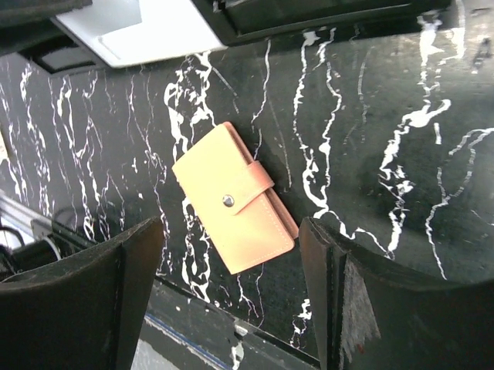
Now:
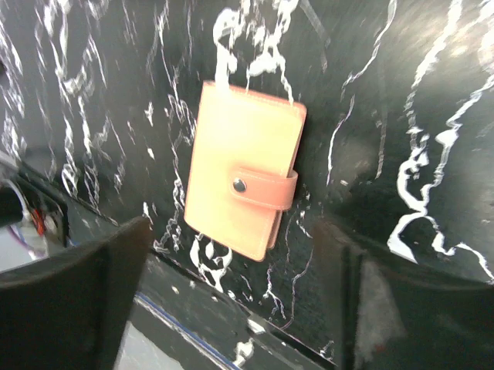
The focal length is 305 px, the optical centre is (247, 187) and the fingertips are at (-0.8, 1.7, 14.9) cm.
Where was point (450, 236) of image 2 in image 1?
[349, 223]
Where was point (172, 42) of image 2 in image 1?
[140, 111]
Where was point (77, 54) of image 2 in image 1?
[82, 130]
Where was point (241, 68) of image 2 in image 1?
[187, 122]
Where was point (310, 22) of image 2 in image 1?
[221, 83]
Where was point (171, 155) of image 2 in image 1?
[154, 196]
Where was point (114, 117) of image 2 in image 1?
[112, 173]
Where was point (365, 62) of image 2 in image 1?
[260, 104]
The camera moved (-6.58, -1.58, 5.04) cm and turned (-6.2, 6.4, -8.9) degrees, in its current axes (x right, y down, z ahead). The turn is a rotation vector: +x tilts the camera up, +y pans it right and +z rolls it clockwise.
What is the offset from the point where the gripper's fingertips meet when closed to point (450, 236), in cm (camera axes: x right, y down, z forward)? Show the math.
Same point in image 1: (349, 223)
Lens distortion: small
With the camera's turn undone = (349, 223) rotated by (6.2, -6.4, 8.9) degrees = (308, 202)
Parallax in x = 308 - 450 = -142 px
Pixels from centre = 308 - 247 = 61 px
Depth = (focal length * move right - pixels from centre * move ahead) / parallax = (305 * (-6.58) - 61 * 5.04) / (-142) = (-2006.9 - 307.44) / (-142) = -2314.34 / (-142) = 16.3 cm
Right of the camera ≈ 11.0 cm
Down from the camera ≈ 2.6 cm
From the fingertips = (right, down, depth) - fingertips = (11.0, 2.6, 16.3) - (-0.8, 1.7, 14.9) = (11.8, 0.9, 1.4) cm
Between the fingers? no
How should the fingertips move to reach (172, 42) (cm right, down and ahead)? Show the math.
Same point in image 1: (140, 111)
Lens distortion: small
With the camera's turn undone = (140, 111) rotated by (6.2, -6.4, 8.9) degrees = (112, 50)
Parallax in x = 112 - 172 = -60 px
Pixels from centre = 112 - 247 = -135 px
Depth = (focal length * move right - pixels from centre * move ahead) / parallax = (305 * (-6.58) - (-135) * 5.04) / (-60) = (-2006.9 - (-680.4)) / (-60) = -1326.5 / (-60) = 22.1 cm
Right of the camera ≈ -5.5 cm
Down from the camera ≈ -10.7 cm
From the fingertips = (right, down, depth) - fingertips = (-5.5, -10.7, 22.1) - (-0.8, 1.7, 14.9) = (-4.7, -12.4, 7.2) cm
Between the fingers? no
